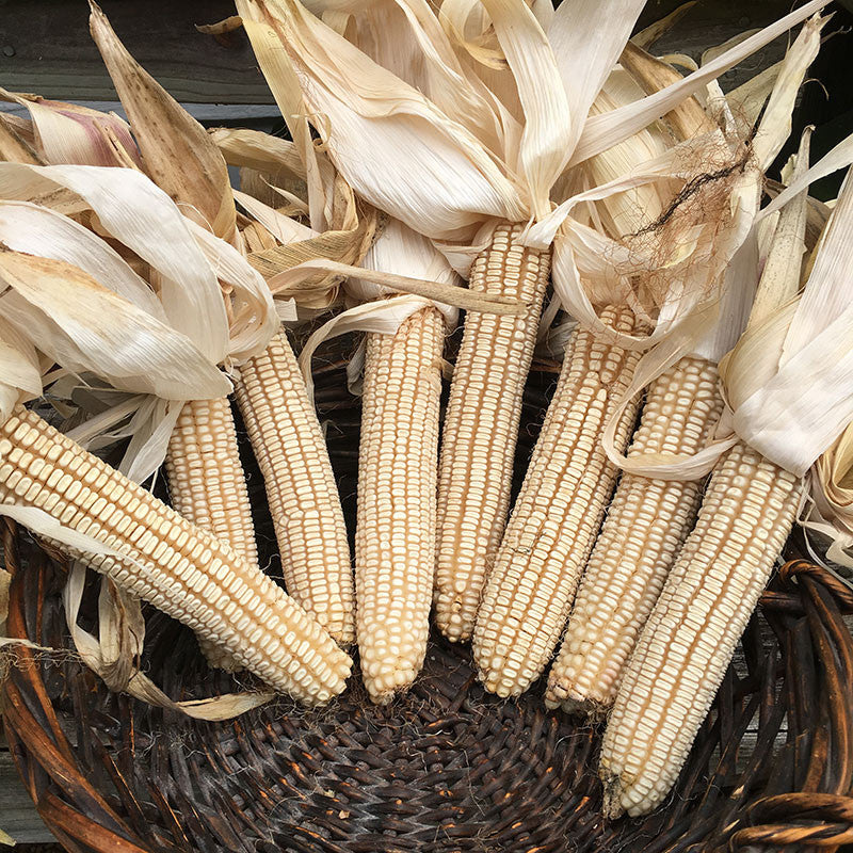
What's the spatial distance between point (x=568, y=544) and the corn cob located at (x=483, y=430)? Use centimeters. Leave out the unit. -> 7.2
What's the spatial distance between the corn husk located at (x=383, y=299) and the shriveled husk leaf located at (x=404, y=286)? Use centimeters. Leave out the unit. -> 5.6
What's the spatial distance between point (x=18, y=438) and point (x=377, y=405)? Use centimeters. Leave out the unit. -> 18.0
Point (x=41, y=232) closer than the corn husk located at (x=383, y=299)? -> Yes
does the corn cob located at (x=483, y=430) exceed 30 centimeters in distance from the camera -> Yes
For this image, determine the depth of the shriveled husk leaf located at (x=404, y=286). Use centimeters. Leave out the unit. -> 62.1
